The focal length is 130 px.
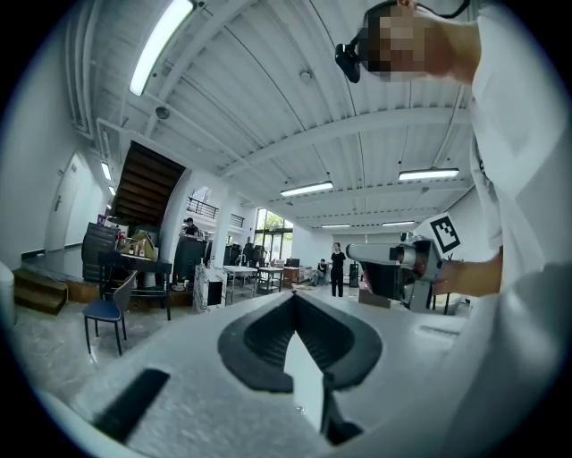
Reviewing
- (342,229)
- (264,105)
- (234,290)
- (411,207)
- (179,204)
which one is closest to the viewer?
(264,105)

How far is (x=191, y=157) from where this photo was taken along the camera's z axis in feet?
6.85

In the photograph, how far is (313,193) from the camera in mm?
3549

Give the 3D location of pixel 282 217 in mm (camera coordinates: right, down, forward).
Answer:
(-165, -308, 4482)

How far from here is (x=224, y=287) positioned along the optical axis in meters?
2.20

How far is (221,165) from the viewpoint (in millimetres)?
2614

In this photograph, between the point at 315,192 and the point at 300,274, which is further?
the point at 300,274

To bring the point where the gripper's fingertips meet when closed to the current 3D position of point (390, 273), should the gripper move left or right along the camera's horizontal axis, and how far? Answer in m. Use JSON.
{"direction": "right", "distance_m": 0.181}

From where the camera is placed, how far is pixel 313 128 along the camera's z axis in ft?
5.32

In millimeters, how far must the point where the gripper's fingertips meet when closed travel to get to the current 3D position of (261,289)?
4082

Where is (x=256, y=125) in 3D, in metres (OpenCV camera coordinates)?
(-0.456, -1.457, 1.638)

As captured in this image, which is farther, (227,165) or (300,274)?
(300,274)

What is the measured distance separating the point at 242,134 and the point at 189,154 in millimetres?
1186

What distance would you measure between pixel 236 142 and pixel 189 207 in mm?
6733

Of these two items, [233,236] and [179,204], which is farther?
[233,236]

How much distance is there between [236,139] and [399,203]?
14.824 ft

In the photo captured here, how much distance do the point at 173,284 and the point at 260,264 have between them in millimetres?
2459

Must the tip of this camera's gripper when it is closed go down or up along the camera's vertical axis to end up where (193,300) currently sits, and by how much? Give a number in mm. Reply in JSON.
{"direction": "down", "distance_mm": 1288}

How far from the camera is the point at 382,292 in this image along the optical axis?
0.21 meters

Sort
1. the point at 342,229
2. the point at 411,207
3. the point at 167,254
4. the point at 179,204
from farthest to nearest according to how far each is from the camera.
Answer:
the point at 342,229 > the point at 411,207 > the point at 179,204 > the point at 167,254

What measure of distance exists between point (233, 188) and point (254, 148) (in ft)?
4.01

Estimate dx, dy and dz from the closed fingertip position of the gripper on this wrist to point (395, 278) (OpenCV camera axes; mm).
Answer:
(188, 41, 88)

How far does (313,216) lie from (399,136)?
12.464 ft

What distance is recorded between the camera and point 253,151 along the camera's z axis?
2182 millimetres

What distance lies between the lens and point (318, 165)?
7.894ft

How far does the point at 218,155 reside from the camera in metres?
2.27

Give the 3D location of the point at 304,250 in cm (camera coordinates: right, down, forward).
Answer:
(66.7, 96.9, 534.4)
